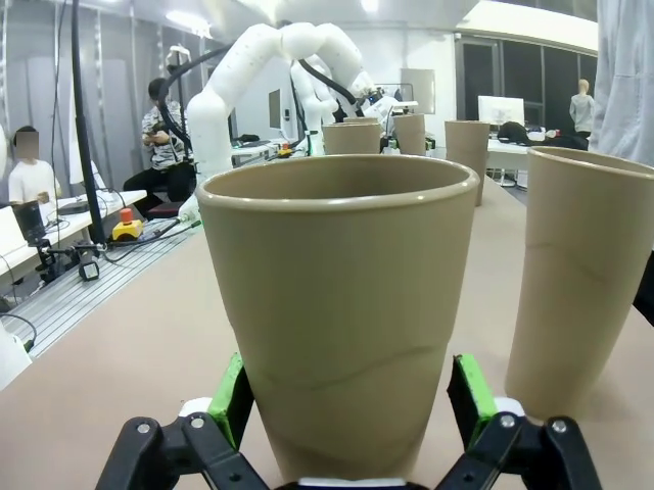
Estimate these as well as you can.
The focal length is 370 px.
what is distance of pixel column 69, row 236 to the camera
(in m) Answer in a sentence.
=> The distance from the camera to pixel column 69, row 236 comes out to 0.867 m.
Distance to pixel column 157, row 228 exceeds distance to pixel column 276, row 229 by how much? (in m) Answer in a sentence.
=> The distance from the camera to pixel column 157, row 228 exceeds that to pixel column 276, row 229 by 1.050 m.
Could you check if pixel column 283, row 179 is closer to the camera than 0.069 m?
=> No.
